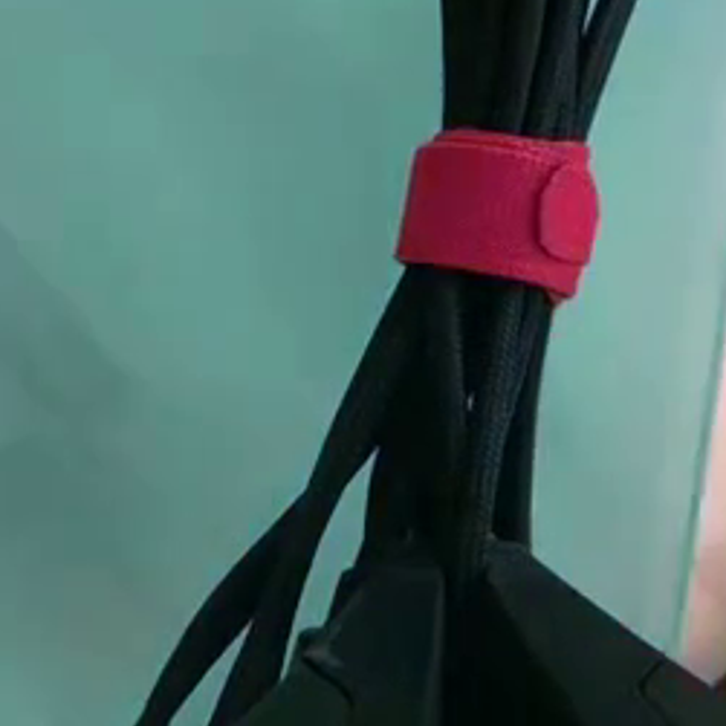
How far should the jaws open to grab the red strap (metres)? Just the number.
0.014
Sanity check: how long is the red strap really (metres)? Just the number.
0.021
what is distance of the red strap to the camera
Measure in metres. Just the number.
0.099
